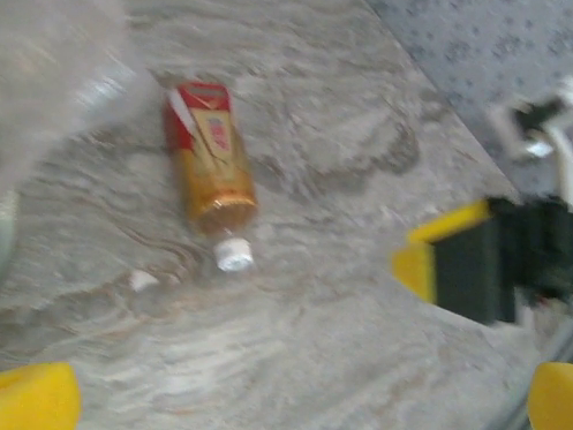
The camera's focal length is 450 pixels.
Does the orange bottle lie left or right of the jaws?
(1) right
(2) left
2
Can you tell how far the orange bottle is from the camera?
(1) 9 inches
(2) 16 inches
2
